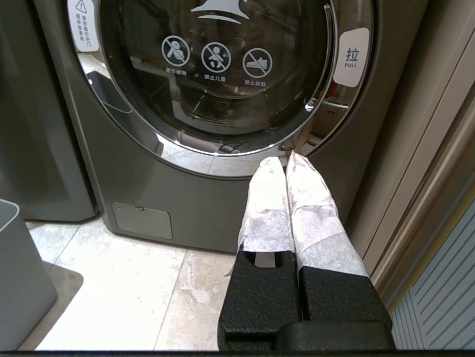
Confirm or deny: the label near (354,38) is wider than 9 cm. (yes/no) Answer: no
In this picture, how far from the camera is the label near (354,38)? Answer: Around 54.6 cm.
